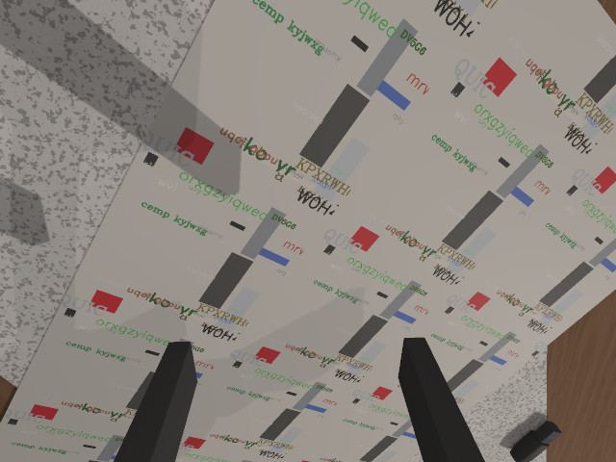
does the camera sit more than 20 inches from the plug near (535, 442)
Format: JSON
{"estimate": false}
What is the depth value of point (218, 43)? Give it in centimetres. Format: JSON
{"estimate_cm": 10}
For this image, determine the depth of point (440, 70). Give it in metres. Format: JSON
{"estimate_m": 0.12}
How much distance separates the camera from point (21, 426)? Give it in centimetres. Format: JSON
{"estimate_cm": 17}
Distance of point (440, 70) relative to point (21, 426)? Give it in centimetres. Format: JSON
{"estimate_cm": 21}
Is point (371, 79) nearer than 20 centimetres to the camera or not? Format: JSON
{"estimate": true}
